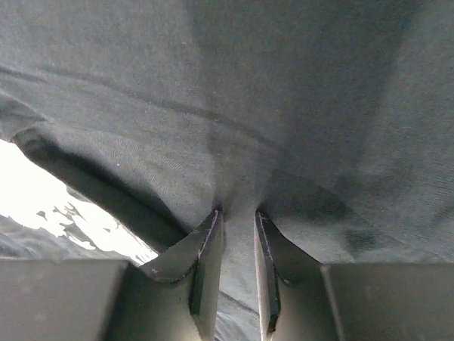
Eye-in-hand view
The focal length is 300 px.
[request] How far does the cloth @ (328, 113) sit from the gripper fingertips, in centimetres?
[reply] 7.4 centimetres in a straight line.
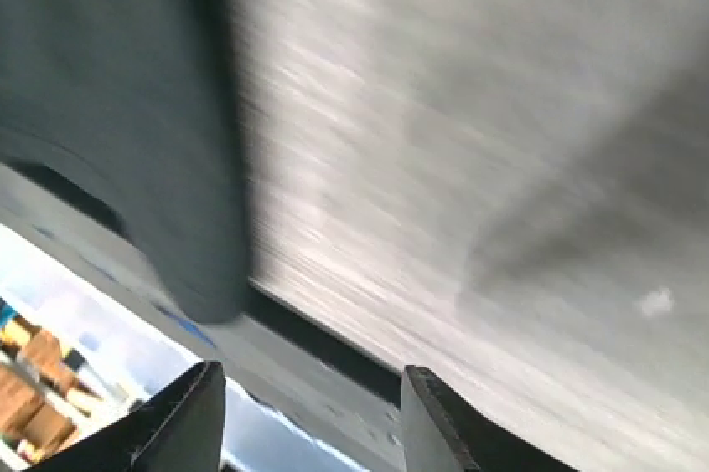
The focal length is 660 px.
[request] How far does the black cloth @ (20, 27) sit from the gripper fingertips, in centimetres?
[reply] 11.2 centimetres in a straight line.
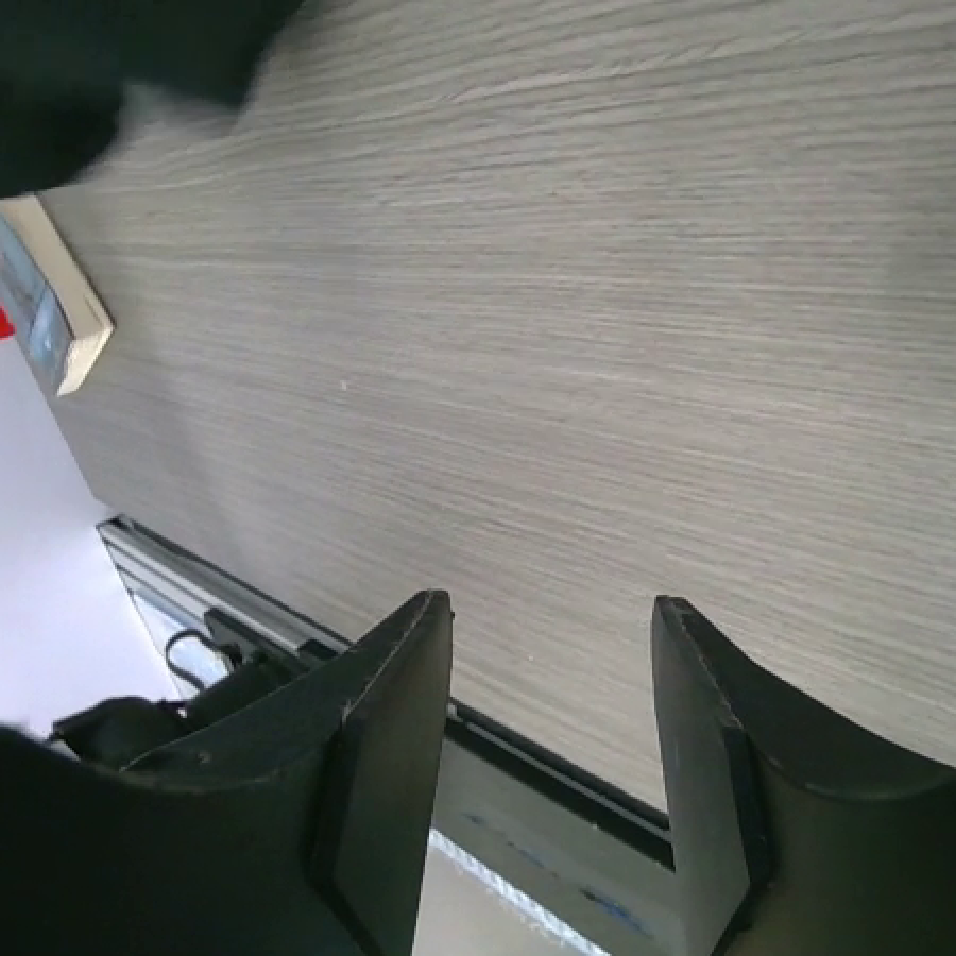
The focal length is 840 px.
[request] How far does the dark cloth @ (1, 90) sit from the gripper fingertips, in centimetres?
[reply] 24.4 centimetres in a straight line.
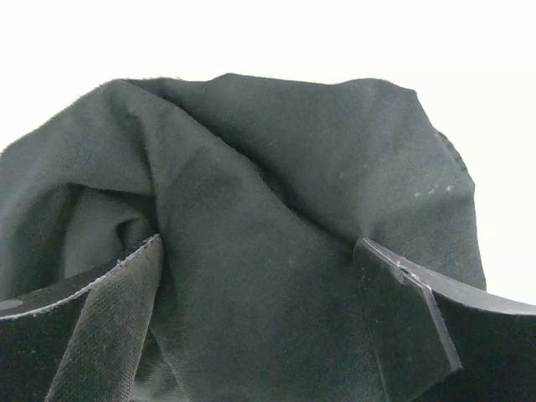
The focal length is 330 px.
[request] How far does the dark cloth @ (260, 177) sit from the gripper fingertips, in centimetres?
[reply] 3.1 centimetres in a straight line.
